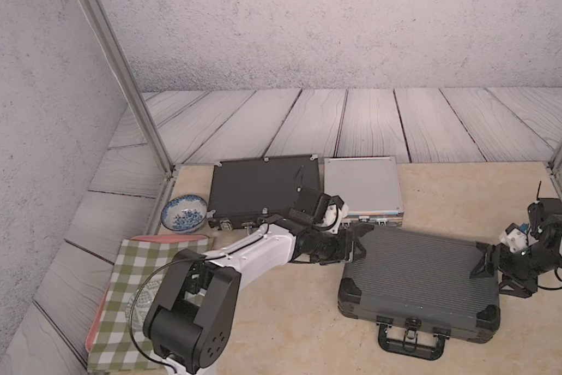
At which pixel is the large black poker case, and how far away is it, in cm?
(421, 291), 86.7 cm
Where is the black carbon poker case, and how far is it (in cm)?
(257, 184), 112.1 cm
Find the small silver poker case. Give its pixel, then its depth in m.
(372, 188), 1.098 m
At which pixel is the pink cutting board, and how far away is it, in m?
(176, 237), 1.059 m
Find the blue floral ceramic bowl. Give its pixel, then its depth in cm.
(186, 213), 110.4 cm
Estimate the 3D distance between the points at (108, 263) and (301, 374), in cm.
52.4
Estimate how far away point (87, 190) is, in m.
0.886
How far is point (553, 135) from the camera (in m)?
1.198
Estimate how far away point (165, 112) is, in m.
1.125
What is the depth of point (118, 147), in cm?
101.9
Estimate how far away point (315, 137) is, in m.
1.200
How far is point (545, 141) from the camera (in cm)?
121.4
